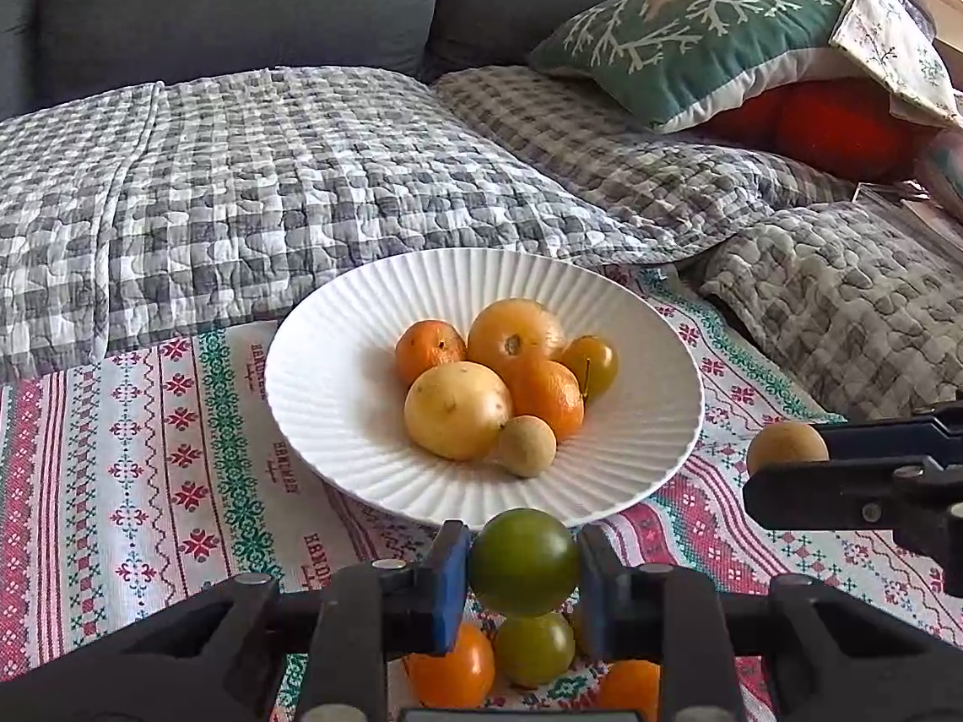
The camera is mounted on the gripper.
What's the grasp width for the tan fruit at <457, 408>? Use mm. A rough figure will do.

45 mm

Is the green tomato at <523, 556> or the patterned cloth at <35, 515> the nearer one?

the green tomato

